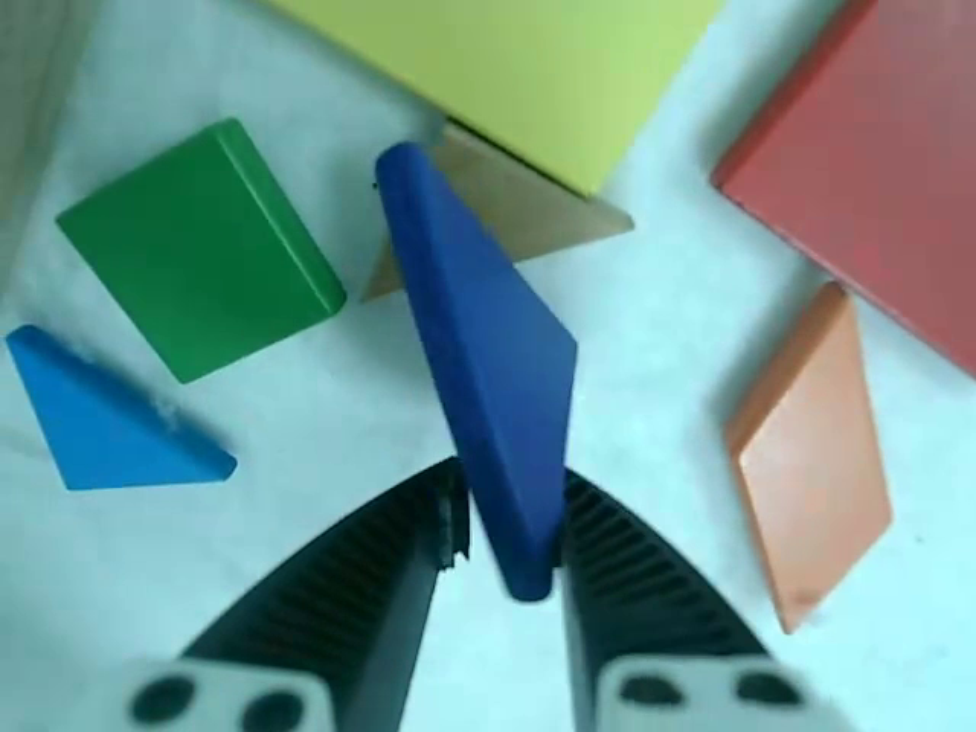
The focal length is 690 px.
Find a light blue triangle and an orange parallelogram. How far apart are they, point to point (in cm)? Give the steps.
Light blue triangle: pixel (107, 429), depth ≈ 13.3 cm
Orange parallelogram: pixel (809, 449), depth ≈ 12.7 cm
Gap across the image ≈ 13.1 cm
Depth gap = 13.3 - 12.7 = 0.6 cm
Straight-line distance = sqrt(gap across the image^2 + depth gap^2) = sqrt(13.1^2 + 0.6^2) = 13.1 cm
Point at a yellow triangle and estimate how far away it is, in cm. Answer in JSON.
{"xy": [519, 63], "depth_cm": 10.4}
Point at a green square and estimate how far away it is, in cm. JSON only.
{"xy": [200, 252], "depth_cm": 11.6}
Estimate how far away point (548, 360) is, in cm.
11.3
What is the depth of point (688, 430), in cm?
13.7
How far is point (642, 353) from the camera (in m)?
0.130
